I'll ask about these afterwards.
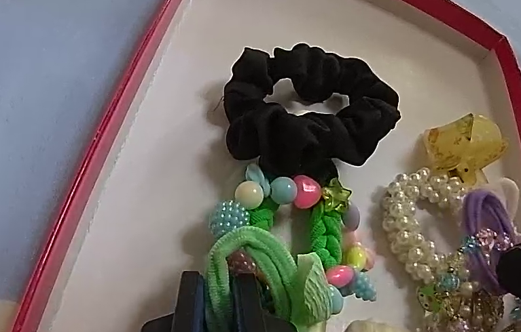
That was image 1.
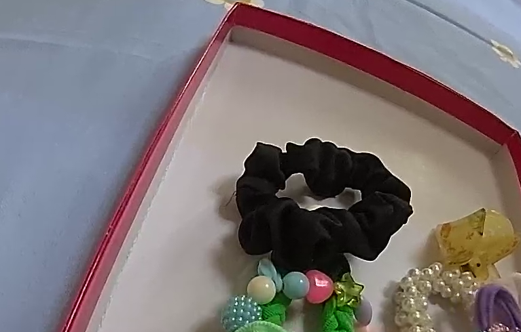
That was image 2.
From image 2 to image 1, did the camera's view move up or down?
Down.

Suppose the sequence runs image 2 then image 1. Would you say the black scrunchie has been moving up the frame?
Yes.

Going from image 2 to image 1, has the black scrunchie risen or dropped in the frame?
Risen.

